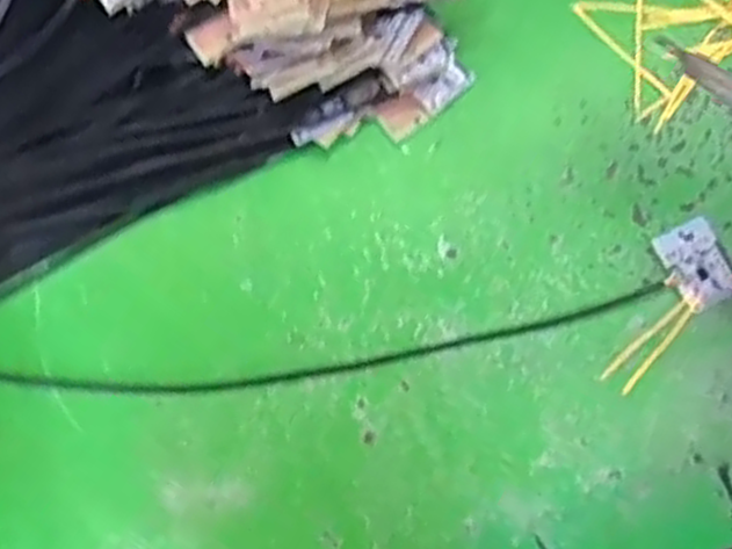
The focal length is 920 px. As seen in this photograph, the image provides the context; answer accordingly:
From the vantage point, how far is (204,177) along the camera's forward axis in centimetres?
35.4

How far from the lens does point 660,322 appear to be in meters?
0.357

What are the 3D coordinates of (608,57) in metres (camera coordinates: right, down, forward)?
(0.098, -0.088, 0.382)

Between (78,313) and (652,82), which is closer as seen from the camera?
(78,313)

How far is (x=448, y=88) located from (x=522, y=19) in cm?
5.1

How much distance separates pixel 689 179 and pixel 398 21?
0.131 meters

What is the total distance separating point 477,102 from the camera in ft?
1.225

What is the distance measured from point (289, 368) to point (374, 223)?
0.214 ft

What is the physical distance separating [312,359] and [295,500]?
53 millimetres

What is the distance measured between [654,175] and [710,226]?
0.029 metres

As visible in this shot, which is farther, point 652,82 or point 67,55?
point 652,82

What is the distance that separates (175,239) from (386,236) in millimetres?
81

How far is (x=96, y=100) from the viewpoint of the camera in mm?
338

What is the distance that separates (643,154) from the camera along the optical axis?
1.220 feet

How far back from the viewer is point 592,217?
0.365 meters

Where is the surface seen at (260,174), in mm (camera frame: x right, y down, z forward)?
(-41, -39, 359)

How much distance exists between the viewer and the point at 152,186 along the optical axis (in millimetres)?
349

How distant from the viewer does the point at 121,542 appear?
12.87 inches

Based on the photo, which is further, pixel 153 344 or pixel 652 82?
pixel 652 82

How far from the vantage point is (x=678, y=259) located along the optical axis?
1.188ft

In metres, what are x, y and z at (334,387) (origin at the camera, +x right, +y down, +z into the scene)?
(-0.012, 0.043, 0.345)
